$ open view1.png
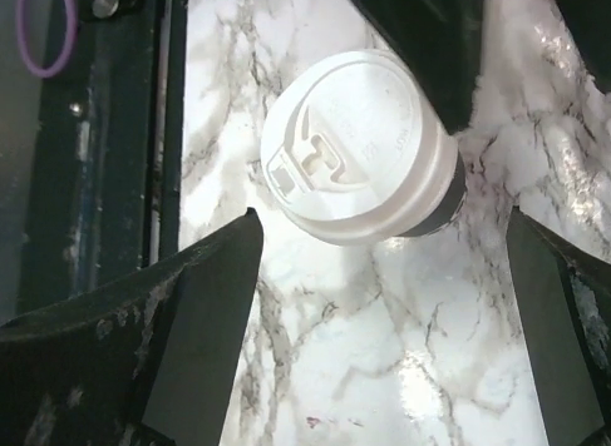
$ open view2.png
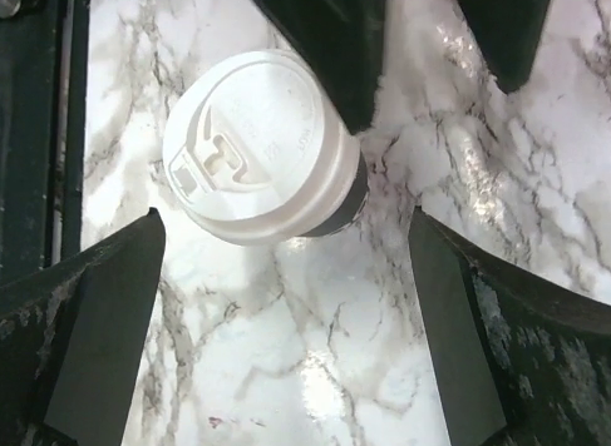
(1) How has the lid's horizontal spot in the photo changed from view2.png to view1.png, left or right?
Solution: Right.
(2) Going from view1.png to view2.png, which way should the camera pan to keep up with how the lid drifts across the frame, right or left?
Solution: Left.
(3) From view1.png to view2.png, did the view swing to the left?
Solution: No.
